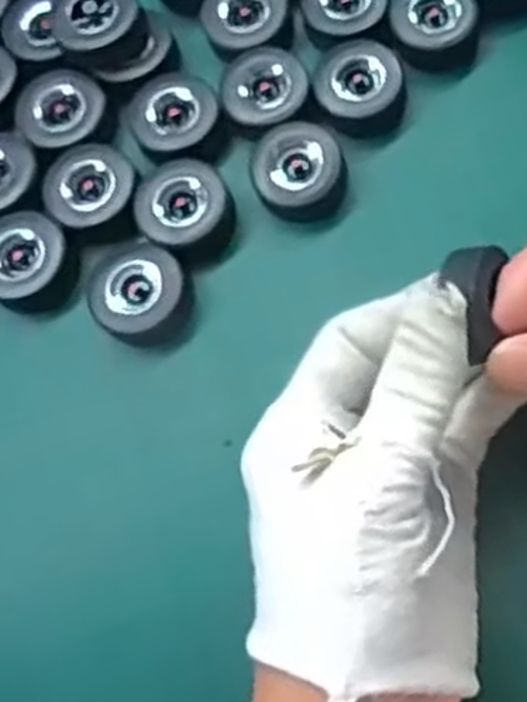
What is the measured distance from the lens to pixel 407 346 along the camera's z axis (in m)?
0.301

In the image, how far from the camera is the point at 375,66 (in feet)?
1.302

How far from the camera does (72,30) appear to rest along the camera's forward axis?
41.1 cm

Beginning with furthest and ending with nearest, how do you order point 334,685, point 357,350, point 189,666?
point 189,666
point 357,350
point 334,685

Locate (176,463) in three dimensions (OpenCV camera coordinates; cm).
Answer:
(-3.3, 4.3, 40.0)

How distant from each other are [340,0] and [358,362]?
0.573 ft

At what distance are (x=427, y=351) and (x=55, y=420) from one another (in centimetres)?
17.2

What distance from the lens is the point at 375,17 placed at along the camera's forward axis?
407 millimetres

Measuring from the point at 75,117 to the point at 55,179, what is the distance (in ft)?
0.095

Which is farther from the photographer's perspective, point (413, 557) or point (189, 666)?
point (189, 666)

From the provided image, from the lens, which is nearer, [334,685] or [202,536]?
[334,685]

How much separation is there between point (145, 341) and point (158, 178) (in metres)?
0.066

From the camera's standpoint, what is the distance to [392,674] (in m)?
0.281

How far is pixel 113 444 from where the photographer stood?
404mm

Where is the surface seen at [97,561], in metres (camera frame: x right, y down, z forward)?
(-0.061, 0.079, 0.397)

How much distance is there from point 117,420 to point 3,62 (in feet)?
0.528

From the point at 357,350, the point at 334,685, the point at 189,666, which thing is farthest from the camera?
the point at 189,666

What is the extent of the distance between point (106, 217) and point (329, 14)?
0.126 m

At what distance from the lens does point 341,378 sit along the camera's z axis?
12.82 inches

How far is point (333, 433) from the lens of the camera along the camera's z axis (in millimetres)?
318

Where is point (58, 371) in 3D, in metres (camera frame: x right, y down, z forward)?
(-0.080, 0.007, 0.410)

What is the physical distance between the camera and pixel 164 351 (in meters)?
0.408

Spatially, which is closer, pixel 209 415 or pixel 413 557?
pixel 413 557
